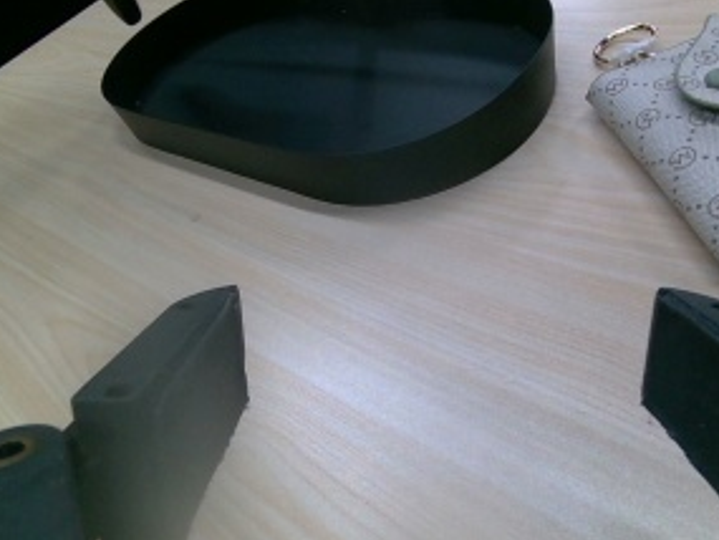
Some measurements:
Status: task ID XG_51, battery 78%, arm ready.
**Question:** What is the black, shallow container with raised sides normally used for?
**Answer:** Holding or carrying small items.

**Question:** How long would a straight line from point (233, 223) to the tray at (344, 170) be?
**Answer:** 6.9 centimeters

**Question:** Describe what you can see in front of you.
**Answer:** I see a light wood-grain surface with a black, shallow, curved-sided tray on it. To the right is a pale patterned pouch with a gold-coloured ring beside it. My two dark gripper fingers are visible at the lower left and right.

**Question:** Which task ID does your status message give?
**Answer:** XG_51

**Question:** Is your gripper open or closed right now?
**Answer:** It is open.

